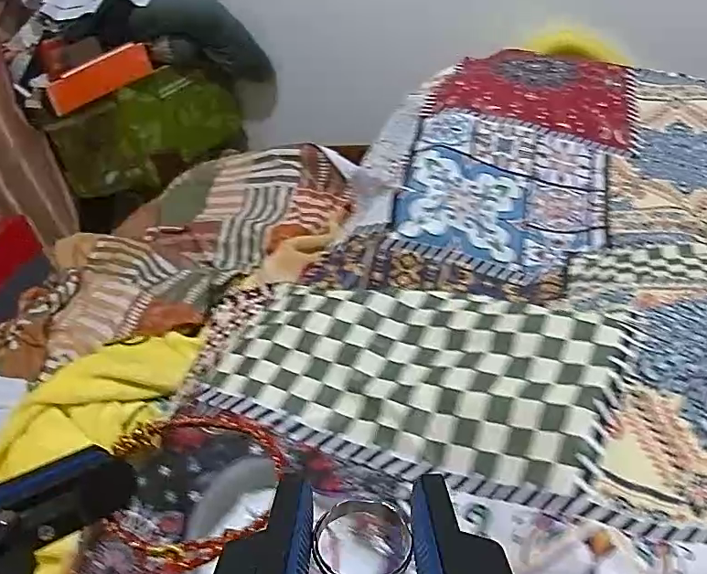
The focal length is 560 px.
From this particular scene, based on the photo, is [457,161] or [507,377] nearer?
[507,377]

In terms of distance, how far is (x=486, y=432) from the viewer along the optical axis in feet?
0.897

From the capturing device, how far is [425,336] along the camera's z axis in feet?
1.116

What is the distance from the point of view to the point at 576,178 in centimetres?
56.7

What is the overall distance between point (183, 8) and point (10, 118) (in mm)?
638

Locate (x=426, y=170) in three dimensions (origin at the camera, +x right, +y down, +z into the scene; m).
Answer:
(0.073, -0.118, 0.558)

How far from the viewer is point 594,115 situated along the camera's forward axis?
60.2cm

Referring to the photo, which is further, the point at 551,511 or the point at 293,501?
the point at 551,511

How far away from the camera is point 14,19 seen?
5.191 ft

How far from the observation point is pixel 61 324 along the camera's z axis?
2.506 ft

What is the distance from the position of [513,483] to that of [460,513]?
31mm

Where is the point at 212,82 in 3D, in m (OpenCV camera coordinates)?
(-0.420, -0.626, 1.599)

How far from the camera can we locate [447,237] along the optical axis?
51.1cm

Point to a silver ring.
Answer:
(364, 543)

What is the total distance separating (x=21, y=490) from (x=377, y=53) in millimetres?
1528

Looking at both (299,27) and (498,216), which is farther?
(299,27)

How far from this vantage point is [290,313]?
14.87 inches

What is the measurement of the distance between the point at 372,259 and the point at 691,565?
0.381m

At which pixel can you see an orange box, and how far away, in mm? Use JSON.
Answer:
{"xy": [97, 89], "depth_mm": 1308}
